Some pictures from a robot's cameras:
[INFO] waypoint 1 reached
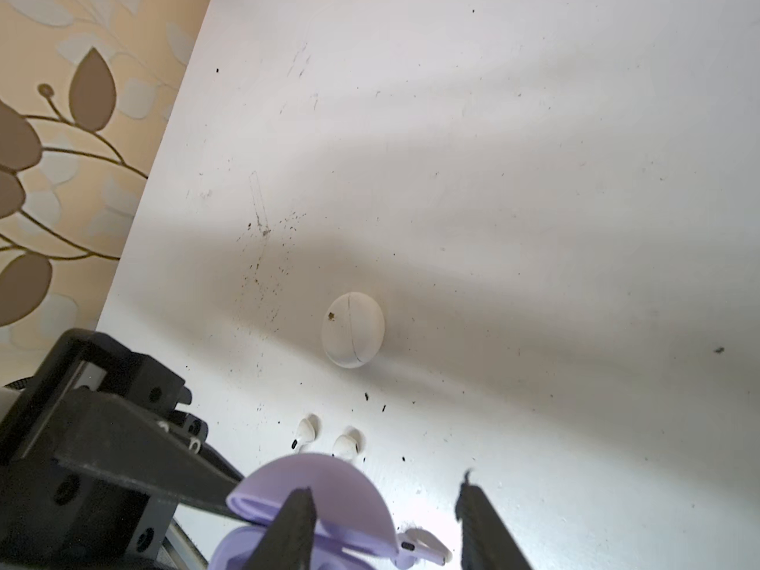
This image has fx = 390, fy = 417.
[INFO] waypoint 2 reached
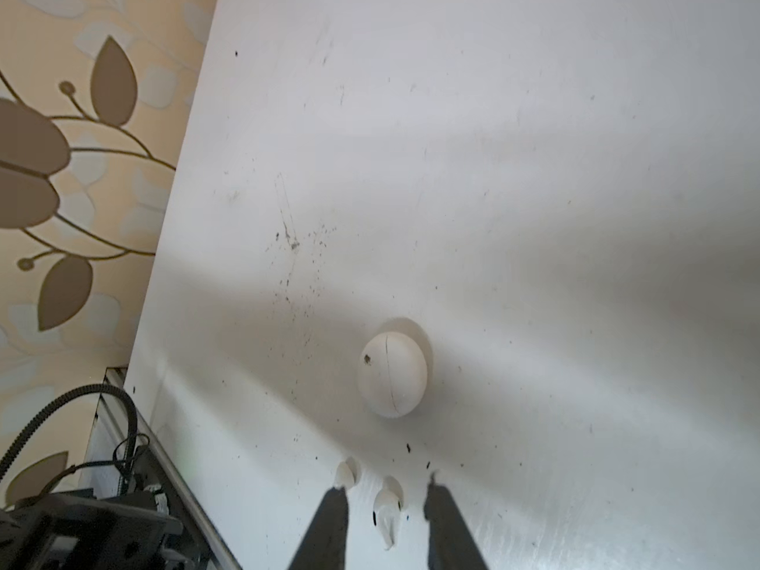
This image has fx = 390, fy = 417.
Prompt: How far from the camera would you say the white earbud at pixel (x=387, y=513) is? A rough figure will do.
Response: About 240 millimetres.

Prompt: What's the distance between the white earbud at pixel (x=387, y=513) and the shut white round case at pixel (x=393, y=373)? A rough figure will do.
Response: About 80 millimetres.

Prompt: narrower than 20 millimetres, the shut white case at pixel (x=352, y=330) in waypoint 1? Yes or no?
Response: No.

